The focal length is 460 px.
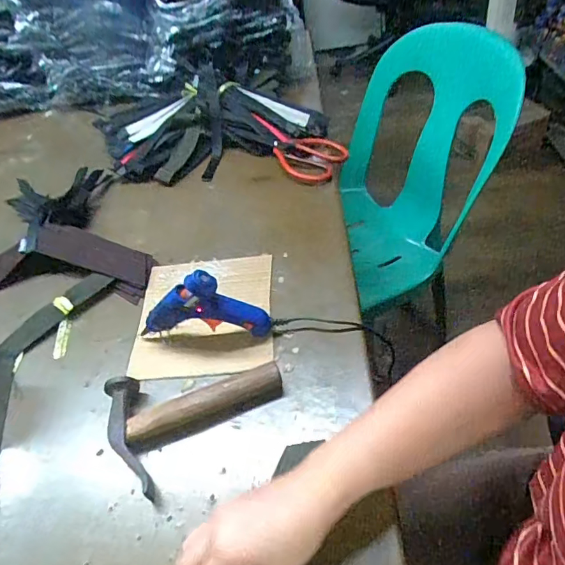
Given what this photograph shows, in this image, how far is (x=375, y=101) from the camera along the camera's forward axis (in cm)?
125.0

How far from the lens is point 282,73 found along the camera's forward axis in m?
0.896

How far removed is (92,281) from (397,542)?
0.444m

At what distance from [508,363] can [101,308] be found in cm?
44.6

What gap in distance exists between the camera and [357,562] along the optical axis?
1.146 ft

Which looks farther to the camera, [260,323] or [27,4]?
[27,4]

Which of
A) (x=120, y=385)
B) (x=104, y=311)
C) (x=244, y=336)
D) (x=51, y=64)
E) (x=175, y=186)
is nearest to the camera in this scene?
(x=120, y=385)

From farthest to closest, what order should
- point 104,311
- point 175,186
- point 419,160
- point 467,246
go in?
point 419,160 > point 467,246 > point 175,186 > point 104,311

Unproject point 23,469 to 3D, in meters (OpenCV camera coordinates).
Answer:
(-0.242, 0.175, 0.432)

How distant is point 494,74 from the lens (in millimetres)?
1026

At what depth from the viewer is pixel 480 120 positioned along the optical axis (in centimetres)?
145.2

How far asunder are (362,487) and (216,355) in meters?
0.222

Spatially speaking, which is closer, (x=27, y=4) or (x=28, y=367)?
(x=28, y=367)

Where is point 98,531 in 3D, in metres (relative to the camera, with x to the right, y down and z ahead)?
(-0.158, 0.214, 0.395)

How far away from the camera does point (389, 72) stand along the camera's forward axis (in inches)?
42.90

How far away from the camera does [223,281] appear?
577 mm

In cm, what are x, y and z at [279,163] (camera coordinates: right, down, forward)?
(-0.4, -18.2, 70.8)

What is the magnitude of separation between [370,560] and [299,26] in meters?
0.871

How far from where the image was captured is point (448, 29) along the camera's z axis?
33.22 inches

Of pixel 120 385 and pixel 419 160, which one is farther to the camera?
pixel 419 160

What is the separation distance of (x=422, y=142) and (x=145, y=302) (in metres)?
1.113

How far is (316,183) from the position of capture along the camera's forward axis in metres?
0.688

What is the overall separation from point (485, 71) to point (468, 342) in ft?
2.850
